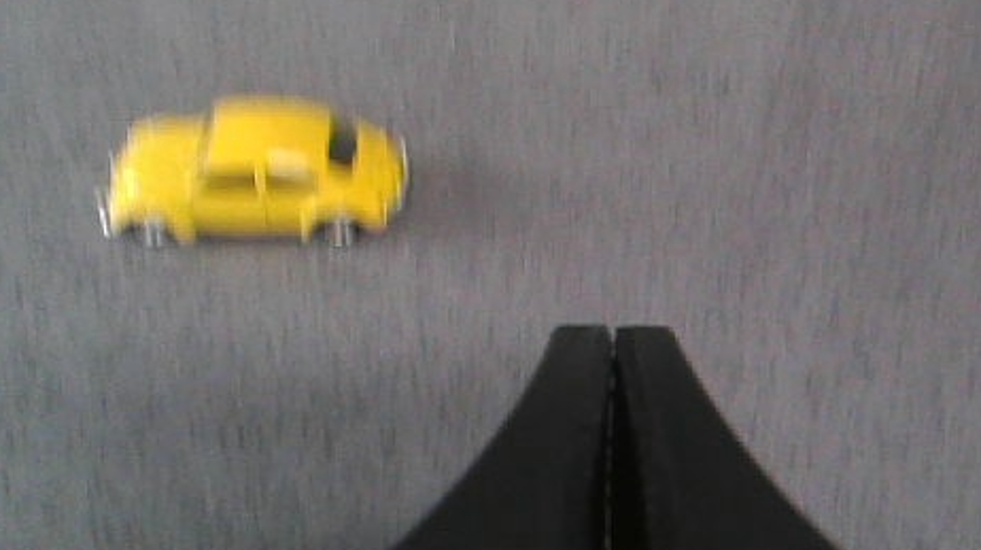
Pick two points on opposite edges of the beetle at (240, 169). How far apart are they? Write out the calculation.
Real size ~ 11.0 cm
Endpoints: (111, 168), (409, 172)
Size in the image = sqrt((409 - 111)**2 + (172 - 168)**2) = 298 px
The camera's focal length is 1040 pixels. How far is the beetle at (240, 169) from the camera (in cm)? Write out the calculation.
Depth = focal length * real size / size in the image = 1040 * 11.0 / 298 = 38.4 cm
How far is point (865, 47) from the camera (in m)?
0.516
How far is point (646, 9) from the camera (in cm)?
52.2
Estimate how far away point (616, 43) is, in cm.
50.2
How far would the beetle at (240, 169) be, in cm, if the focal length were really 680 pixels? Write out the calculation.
Depth = focal length * real size / size in the image = 680 * 11.0 / 298 = 25.1 cm
